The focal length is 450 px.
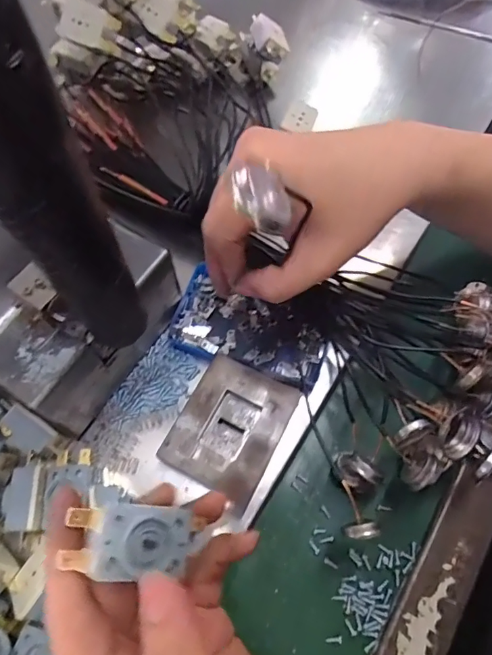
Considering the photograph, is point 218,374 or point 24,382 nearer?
point 24,382

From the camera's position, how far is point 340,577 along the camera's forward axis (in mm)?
296

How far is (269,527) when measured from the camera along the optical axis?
30.6 cm

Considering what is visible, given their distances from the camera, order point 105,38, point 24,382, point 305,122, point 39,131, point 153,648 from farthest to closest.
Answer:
point 305,122 > point 105,38 > point 24,382 > point 153,648 > point 39,131

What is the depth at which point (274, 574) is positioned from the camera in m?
0.295

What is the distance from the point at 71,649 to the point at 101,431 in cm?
16.2

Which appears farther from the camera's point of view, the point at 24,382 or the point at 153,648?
the point at 24,382

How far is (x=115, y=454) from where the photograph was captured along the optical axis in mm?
305

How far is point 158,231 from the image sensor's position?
40.4 centimetres

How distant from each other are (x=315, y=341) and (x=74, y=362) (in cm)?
16.8

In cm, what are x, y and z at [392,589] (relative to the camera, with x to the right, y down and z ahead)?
(9.4, 16.9, 29.3)

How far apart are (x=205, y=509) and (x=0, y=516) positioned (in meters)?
0.151

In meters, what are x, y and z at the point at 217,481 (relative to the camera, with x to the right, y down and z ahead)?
(-0.017, 0.094, 0.278)

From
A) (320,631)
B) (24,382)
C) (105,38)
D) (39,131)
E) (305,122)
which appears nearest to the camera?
(39,131)

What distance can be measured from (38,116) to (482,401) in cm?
30.9

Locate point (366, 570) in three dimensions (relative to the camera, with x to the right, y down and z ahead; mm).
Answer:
(79, 159, 297)

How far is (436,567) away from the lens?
0.298 meters

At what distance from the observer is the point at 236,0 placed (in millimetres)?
634

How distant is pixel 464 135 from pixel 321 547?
10.88 inches

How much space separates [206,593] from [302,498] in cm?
12.4

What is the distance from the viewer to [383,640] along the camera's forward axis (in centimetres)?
27.9

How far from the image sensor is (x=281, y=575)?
0.295m
